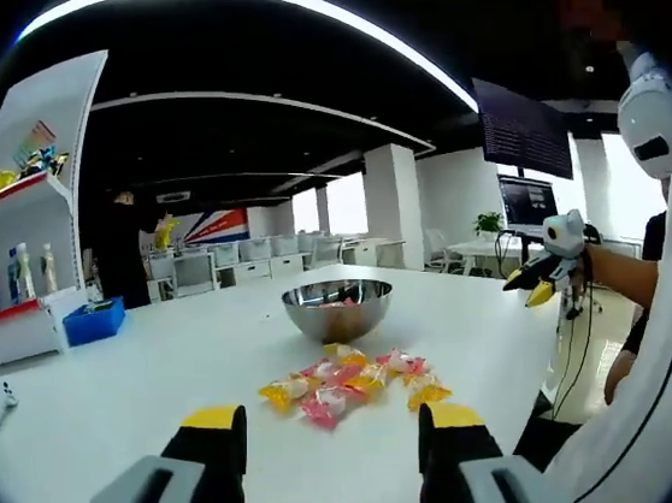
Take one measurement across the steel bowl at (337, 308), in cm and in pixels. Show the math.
True span ≈ 16.1 cm
Edge pixels: (289, 317), (388, 306)
Span in the image = √((388 − 289)² + (317 − 306)²) = 100 px
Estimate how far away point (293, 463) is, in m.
0.187
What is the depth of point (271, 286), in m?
1.042
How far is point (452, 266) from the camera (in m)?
2.545
